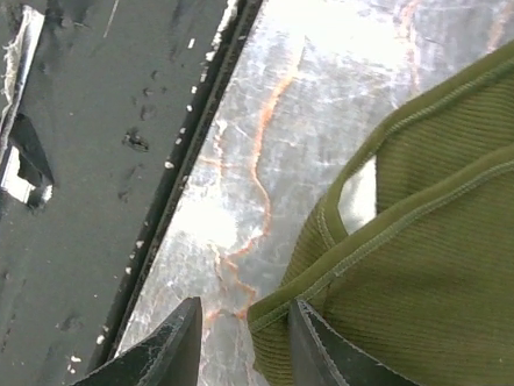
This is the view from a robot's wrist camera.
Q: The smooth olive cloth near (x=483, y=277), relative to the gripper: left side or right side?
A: right
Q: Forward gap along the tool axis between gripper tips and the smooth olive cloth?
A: 1.0 centimetres
